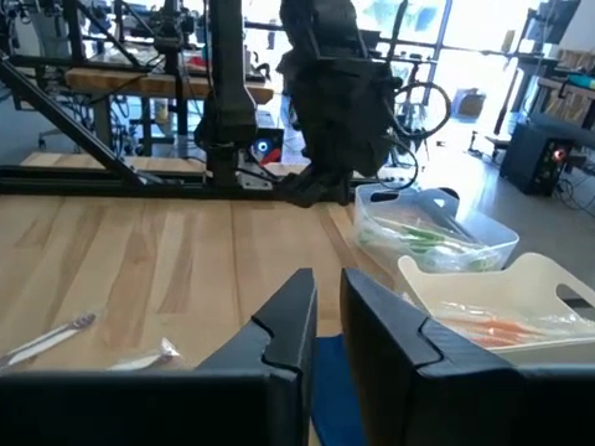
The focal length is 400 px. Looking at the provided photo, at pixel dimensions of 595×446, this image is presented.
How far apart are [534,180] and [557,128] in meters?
0.425

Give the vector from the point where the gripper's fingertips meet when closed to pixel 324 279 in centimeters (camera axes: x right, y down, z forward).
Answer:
(2.3, 5.4, 40.8)

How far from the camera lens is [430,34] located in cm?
405.8

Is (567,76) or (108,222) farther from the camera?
(567,76)

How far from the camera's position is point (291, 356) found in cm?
6.2

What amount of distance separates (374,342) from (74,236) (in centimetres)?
55.9

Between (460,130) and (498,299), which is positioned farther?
(460,130)

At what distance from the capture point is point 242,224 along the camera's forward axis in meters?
0.619

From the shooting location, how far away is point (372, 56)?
445 mm

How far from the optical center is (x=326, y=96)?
41.6 centimetres

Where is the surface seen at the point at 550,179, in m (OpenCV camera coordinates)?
(1.984, -0.344, 3.131)

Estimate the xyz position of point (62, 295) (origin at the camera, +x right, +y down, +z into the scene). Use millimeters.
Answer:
(-254, 79, 435)

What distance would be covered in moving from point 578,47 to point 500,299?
4073 mm

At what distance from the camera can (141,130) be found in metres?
2.775

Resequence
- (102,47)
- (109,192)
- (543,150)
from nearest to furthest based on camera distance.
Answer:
(109,192) < (102,47) < (543,150)

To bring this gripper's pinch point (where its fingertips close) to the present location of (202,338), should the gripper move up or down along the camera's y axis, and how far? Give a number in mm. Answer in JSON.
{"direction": "down", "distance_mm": 98}

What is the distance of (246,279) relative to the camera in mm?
500

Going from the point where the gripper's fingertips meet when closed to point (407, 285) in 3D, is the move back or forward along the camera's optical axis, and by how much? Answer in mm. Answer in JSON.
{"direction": "forward", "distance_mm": 284}

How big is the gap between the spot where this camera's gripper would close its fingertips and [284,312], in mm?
34

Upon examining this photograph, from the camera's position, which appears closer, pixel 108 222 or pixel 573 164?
pixel 108 222

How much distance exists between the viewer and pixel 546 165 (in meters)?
3.080

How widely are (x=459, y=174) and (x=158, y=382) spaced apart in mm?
3726

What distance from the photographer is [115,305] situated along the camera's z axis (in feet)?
1.415

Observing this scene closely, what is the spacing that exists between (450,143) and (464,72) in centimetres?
71.9

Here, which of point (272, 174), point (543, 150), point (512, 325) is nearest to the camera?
point (512, 325)

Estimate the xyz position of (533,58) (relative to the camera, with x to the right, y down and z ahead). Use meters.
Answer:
(2.085, -1.450, 3.517)

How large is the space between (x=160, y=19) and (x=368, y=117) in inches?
58.75
